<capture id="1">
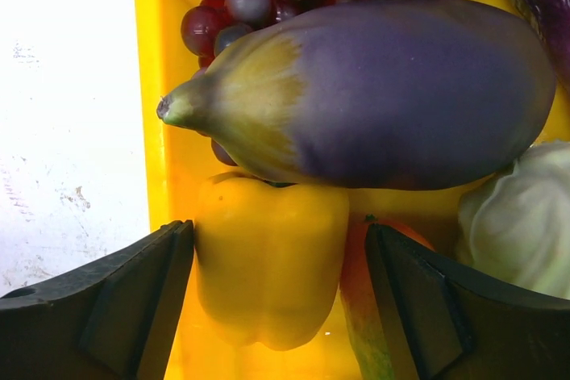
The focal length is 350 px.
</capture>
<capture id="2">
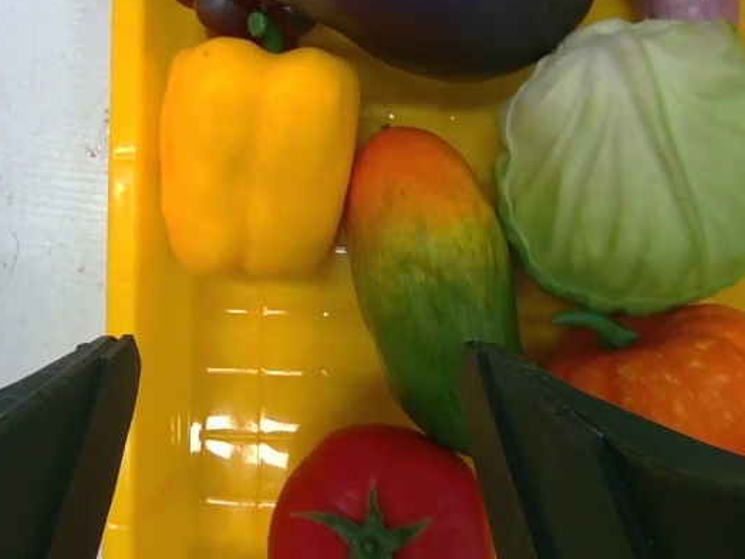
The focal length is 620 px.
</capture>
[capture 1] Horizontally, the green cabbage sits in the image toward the right.
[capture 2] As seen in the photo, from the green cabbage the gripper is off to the left.
